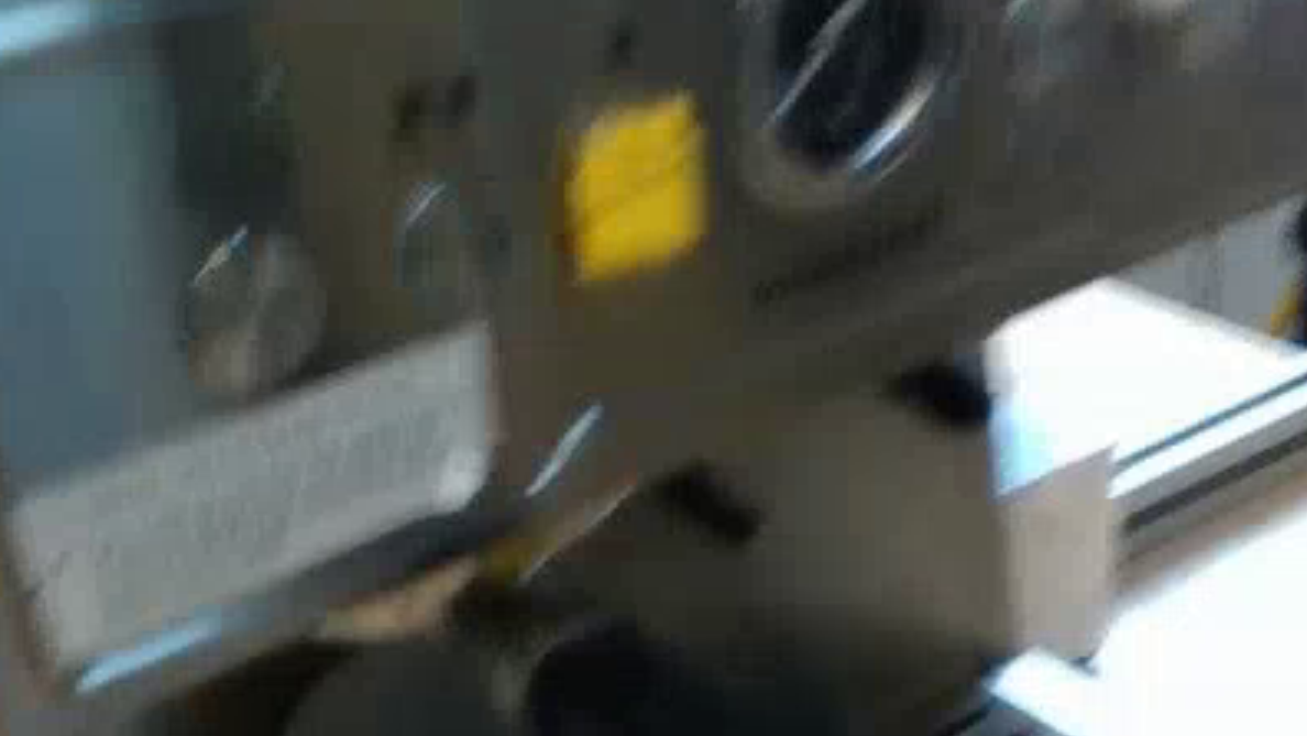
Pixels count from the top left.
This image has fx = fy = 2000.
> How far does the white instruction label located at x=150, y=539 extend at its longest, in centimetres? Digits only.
7.1
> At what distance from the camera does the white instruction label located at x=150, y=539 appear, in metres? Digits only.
0.263
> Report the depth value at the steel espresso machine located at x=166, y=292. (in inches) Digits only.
9.8
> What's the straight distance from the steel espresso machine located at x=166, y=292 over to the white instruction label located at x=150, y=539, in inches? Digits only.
1.3
